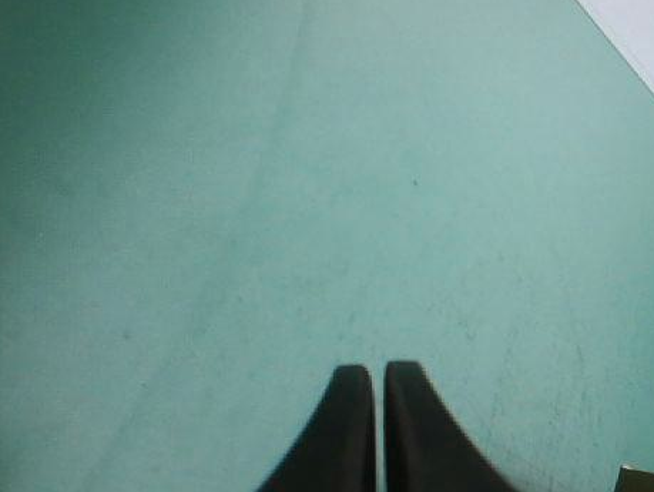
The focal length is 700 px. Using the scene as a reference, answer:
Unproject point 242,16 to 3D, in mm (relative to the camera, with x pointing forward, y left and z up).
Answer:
(334, 39, 108)

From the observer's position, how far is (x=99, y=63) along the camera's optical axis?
11.02 inches

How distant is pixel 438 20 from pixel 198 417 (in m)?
0.289

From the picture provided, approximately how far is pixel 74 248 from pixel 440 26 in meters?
0.278

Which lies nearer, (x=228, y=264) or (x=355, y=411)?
(x=355, y=411)

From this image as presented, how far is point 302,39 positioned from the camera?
1.163 feet

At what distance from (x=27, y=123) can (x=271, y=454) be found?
0.152m

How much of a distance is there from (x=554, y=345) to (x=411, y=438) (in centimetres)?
35.0

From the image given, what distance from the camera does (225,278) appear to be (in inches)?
11.35

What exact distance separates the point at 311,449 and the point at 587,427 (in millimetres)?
366

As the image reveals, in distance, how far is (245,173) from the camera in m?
0.309

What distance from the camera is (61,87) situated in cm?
26.8

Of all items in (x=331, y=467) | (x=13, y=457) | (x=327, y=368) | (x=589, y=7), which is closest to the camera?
(x=331, y=467)

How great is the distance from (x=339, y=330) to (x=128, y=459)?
0.352ft

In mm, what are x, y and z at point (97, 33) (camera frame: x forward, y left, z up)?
(284, 90, 84)

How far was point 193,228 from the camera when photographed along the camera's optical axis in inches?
11.23

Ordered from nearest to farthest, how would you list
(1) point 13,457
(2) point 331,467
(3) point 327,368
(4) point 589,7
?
(2) point 331,467, (1) point 13,457, (3) point 327,368, (4) point 589,7

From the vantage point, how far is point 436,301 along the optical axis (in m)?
0.361

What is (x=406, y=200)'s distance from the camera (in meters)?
0.369

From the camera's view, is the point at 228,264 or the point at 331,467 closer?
the point at 331,467

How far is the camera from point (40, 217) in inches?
9.84

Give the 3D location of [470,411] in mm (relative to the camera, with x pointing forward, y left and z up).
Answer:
(355, -73, -84)

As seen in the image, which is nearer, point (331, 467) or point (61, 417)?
point (331, 467)
